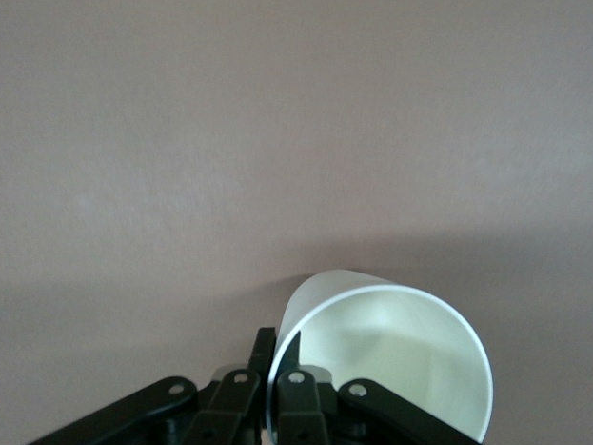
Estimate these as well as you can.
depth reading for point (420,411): 10.0 centimeters
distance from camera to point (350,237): 21.6 centimeters
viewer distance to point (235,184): 21.7 centimeters
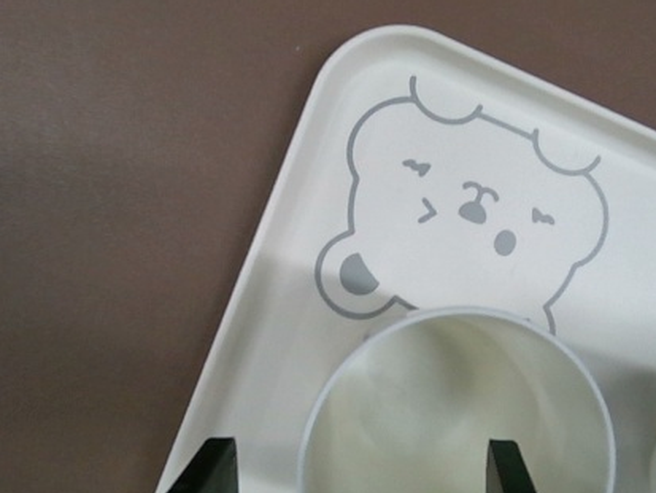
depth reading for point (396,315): 22.3 centimeters
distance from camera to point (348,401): 21.7 centimeters
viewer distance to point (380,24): 22.6 centimeters
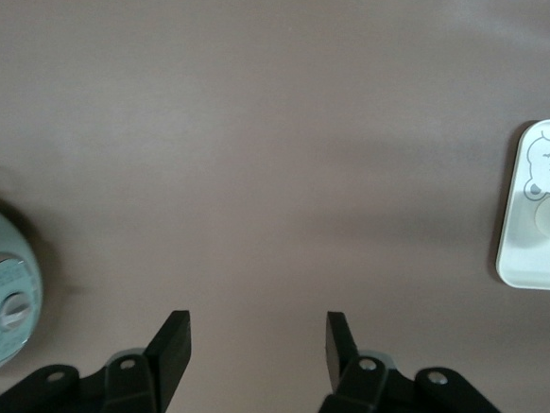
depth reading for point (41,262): 48.7 centimeters
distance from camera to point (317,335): 50.7 centimeters
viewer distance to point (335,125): 45.6 centimeters
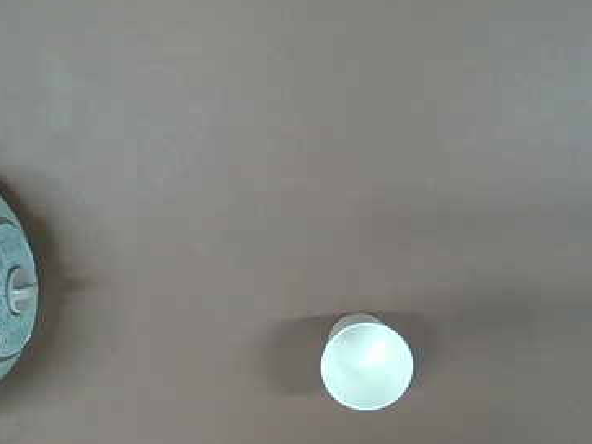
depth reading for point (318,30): 58.9 centimeters
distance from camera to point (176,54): 58.7 centimeters
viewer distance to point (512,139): 60.3 centimeters
